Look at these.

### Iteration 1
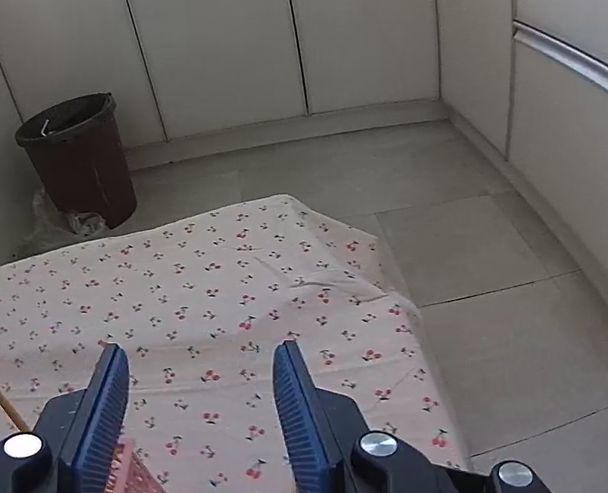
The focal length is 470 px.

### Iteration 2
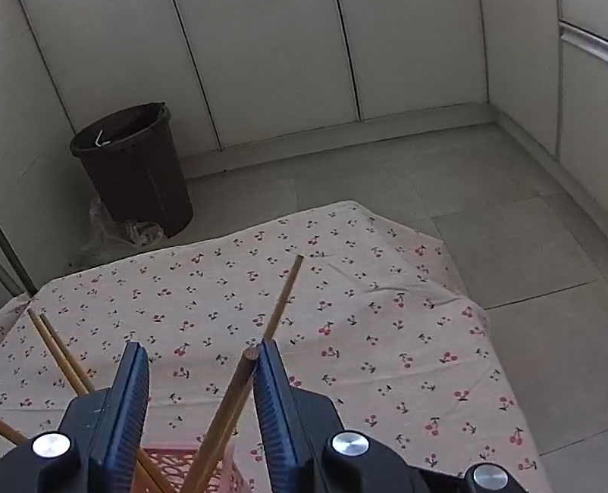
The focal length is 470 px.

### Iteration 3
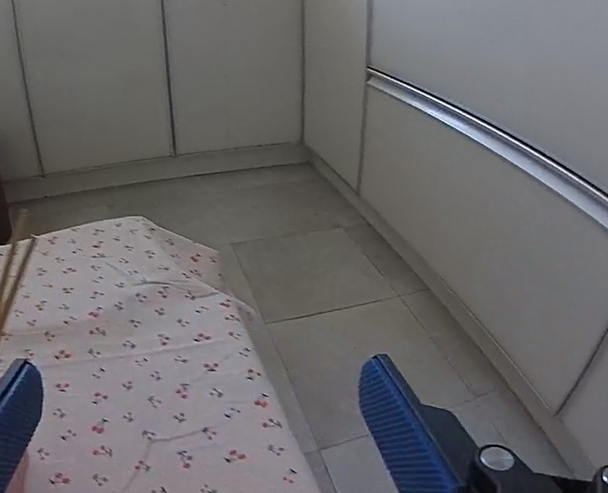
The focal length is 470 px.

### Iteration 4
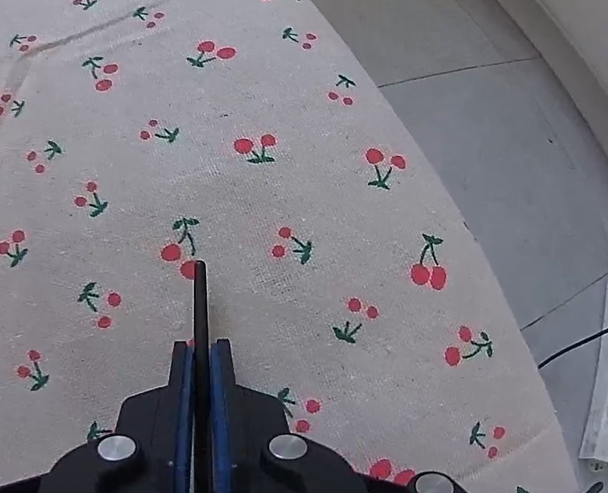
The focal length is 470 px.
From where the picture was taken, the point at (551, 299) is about 45.2 centimetres away.
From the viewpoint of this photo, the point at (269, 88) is 15.9 centimetres away.
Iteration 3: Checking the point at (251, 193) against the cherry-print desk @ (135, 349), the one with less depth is the cherry-print desk @ (135, 349).
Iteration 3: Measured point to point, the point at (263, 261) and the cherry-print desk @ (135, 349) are 61.7 centimetres apart.
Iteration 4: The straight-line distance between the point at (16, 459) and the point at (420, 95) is 51.5 centimetres.
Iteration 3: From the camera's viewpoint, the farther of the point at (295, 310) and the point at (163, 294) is the point at (295, 310).
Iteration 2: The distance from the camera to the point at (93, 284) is 59.5 centimetres.
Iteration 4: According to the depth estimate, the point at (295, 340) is 13.0 centimetres from the camera.
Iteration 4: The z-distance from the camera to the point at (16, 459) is 10.4 centimetres.
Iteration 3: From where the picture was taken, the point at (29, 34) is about 98.4 centimetres away.
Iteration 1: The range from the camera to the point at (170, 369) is 42.8 centimetres.
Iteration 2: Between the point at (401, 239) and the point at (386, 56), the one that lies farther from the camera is the point at (386, 56).
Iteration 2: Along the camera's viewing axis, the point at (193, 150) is 128.6 centimetres out.
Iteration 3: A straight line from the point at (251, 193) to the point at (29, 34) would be 77.8 centimetres long.
